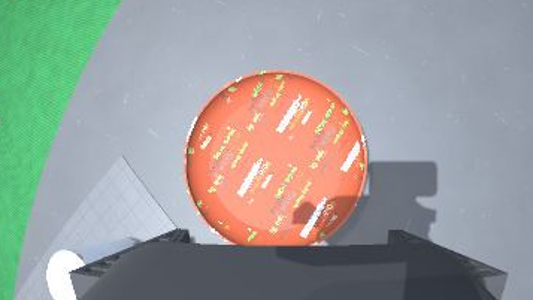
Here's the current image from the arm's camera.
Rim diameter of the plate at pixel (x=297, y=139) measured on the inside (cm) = 19.2
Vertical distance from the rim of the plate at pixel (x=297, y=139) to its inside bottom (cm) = 2.2
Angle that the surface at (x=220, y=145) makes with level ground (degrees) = 2
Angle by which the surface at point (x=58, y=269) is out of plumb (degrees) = 90
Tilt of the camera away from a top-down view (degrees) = 13
